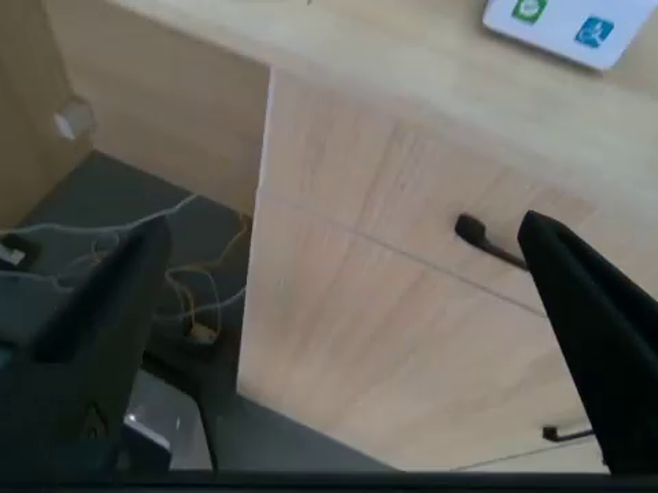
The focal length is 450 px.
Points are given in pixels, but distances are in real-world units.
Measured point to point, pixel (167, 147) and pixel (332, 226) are 104.3 cm apart.
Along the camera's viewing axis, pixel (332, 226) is 40.9 cm out.
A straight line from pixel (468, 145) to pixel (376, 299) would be 26.1 cm long.
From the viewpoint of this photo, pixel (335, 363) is 74.1 cm away.
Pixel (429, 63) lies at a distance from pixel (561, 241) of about 21.6 cm.
